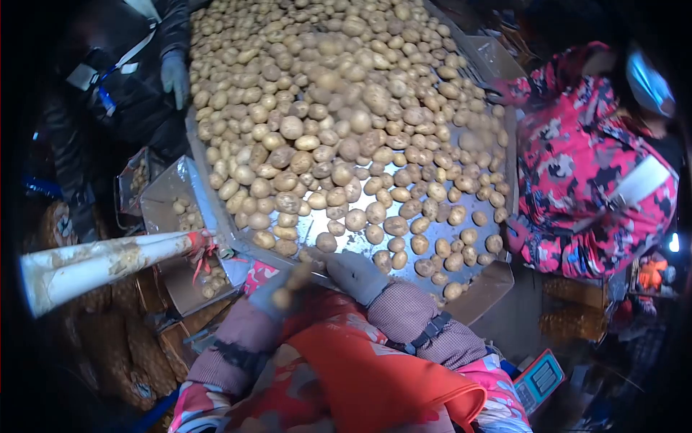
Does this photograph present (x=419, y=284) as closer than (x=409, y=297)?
No

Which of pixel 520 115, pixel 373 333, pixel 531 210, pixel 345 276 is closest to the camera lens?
pixel 373 333

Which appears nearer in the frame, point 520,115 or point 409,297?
point 409,297

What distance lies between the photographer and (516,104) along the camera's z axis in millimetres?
561

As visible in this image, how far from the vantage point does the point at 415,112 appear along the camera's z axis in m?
0.501

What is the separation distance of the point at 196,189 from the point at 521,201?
950 mm

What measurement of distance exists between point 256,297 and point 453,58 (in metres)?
0.901

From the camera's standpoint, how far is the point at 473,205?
1.970ft

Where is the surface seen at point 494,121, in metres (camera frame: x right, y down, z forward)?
(0.451, -0.321, 0.596)

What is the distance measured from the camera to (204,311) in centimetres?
81.6

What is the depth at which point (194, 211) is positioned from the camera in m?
0.628

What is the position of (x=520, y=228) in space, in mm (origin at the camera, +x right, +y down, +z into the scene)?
(443, 34, 498)

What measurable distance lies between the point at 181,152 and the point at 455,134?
1.089 metres

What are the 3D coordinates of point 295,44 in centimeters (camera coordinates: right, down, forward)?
(-17.8, -47.0, 45.2)

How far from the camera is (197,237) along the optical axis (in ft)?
1.021

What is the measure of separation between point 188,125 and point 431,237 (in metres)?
0.762

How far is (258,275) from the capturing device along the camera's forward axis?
0.504 m

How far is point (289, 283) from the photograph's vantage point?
1.297 feet

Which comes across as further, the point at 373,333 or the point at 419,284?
the point at 419,284

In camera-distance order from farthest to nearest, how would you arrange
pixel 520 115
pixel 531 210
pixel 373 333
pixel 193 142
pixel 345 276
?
pixel 520 115 → pixel 531 210 → pixel 193 142 → pixel 345 276 → pixel 373 333

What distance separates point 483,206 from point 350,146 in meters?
0.442

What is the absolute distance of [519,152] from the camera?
558 mm

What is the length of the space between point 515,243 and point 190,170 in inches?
37.02
